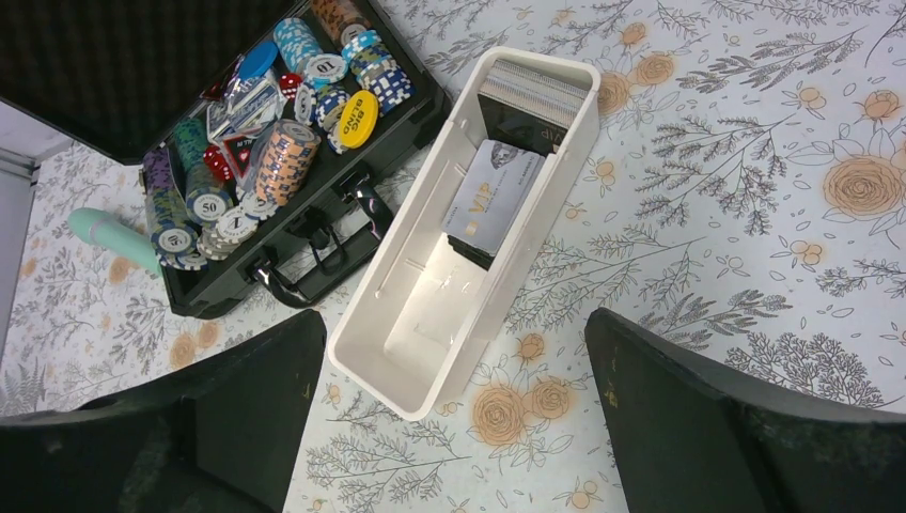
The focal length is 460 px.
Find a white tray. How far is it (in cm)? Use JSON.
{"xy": [417, 330], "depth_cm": 38.5}
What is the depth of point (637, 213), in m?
0.34
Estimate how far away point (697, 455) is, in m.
0.08
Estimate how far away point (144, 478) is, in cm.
6.5
